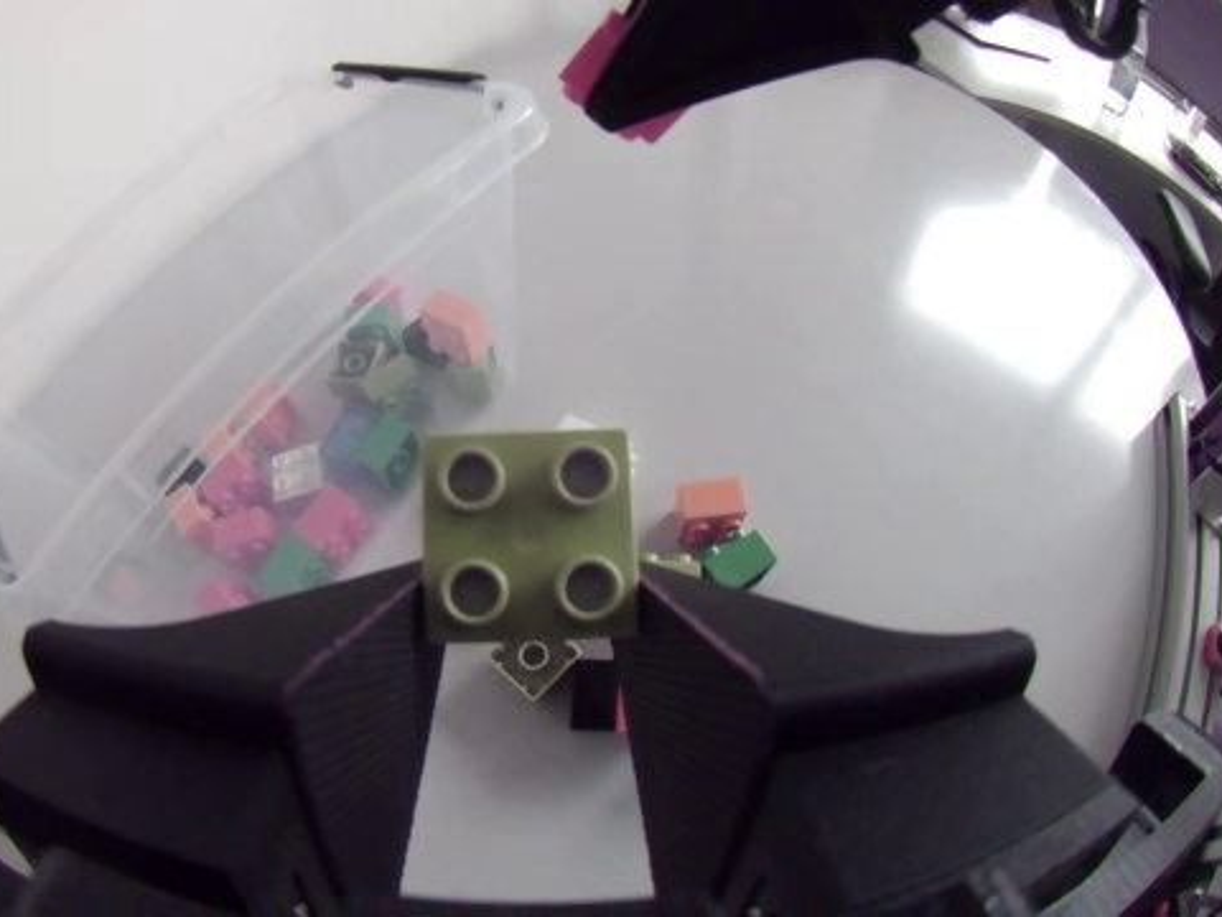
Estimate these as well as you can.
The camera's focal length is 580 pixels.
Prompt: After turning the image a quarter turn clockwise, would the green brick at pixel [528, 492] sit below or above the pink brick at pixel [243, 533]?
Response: below

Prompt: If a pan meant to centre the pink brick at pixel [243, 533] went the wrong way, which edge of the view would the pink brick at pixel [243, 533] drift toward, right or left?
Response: left

